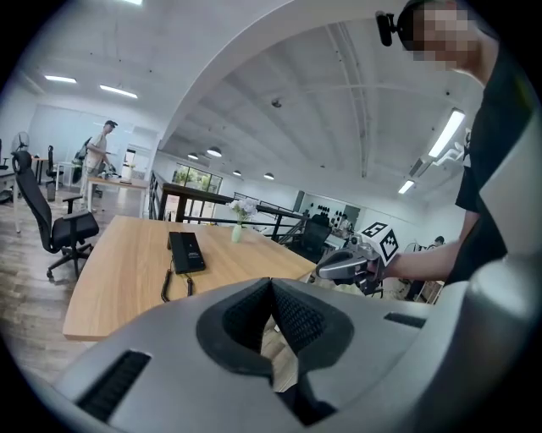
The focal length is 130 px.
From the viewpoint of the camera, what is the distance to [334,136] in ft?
10.541

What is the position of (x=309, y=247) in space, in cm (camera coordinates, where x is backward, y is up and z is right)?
(-229.9, -58.2, 73.4)

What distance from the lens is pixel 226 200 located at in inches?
46.02

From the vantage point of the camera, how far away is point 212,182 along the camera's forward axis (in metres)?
6.920

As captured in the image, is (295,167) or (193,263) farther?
(295,167)

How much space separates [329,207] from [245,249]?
6829 mm

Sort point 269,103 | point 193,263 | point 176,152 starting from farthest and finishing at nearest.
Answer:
point 176,152 > point 269,103 > point 193,263

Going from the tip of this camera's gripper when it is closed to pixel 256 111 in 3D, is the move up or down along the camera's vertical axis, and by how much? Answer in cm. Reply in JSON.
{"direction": "up", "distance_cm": 311.9}

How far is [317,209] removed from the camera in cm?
685.2

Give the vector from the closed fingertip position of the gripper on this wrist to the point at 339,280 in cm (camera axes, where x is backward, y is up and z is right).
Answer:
(-14.2, -9.2, 14.8)

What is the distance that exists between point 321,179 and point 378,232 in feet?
20.179

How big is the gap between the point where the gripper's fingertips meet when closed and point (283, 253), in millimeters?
894

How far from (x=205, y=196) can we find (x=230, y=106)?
3.733 metres

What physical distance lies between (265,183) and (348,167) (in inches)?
168.70

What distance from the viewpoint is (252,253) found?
31.57 inches

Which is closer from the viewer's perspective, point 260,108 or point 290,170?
point 260,108

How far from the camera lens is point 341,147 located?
3559 mm

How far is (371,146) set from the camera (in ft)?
9.005

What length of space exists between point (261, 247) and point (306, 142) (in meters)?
4.365

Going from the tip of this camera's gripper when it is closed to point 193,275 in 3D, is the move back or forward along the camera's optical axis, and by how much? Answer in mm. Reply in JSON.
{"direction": "forward", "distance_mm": 306}

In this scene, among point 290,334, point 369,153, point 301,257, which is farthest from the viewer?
point 369,153

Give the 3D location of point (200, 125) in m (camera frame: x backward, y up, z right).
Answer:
(-4.039, 3.580, -2.745)

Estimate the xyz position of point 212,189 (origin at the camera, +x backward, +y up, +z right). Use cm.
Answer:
(-690.8, 157.7, -333.6)

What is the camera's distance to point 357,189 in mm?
5066

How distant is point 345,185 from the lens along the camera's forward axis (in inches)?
207.37

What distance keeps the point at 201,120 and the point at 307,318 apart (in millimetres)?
5718

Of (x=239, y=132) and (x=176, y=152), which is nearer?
(x=239, y=132)
